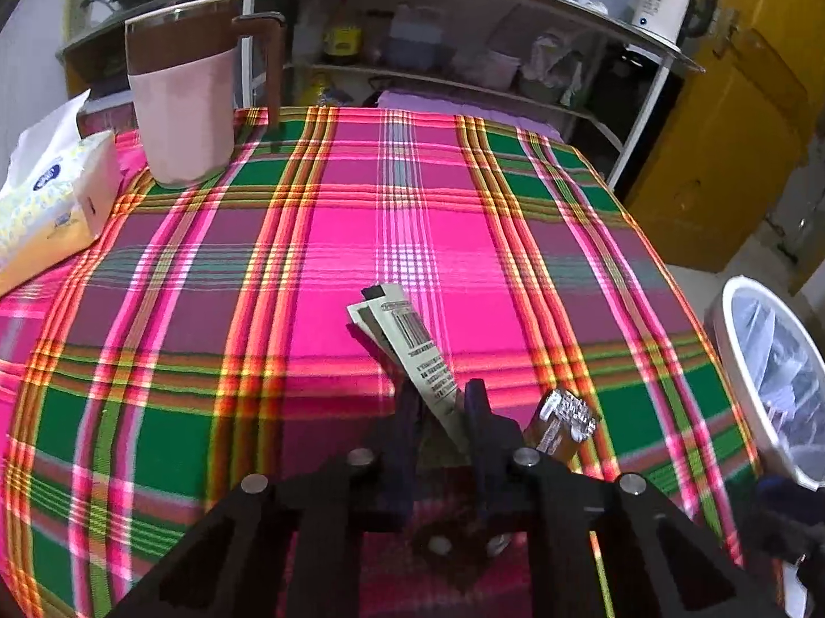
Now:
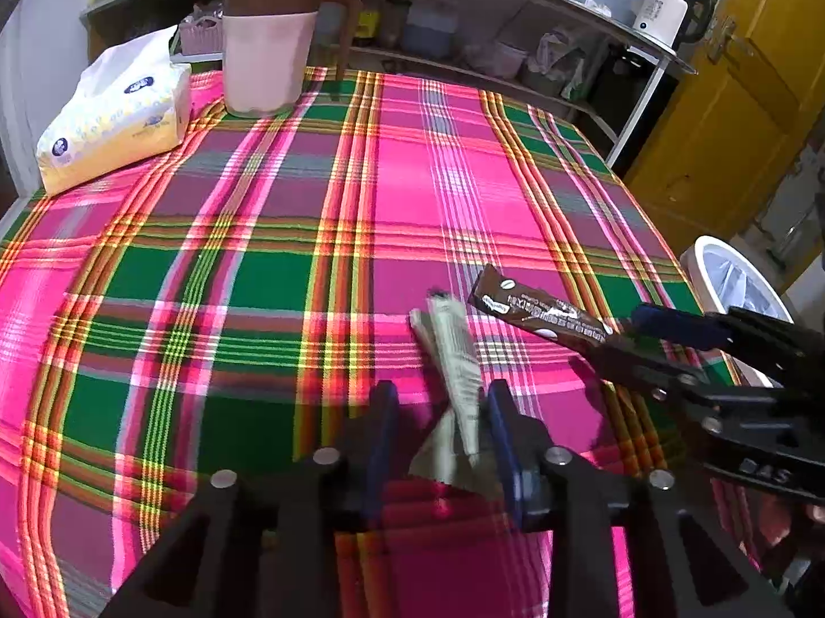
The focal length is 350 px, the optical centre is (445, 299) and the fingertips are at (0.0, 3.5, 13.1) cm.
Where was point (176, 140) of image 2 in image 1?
[90, 237]
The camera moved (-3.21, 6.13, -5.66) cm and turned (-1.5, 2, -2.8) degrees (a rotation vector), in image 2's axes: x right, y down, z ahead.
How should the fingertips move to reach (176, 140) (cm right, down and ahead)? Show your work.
In image 1: (90, 237)
Lens distortion: too large to triangulate
Estimated depth ≈ 17.8 cm
Right of the camera ≈ -19.7 cm
Down from the camera ≈ -11.6 cm
From the fingertips = (right, down, depth) - fingertips = (-19.7, -11.6, 17.8) - (0.0, 3.5, 13.1) = (-19.7, -15.1, 4.7) cm
Between the fingers? no
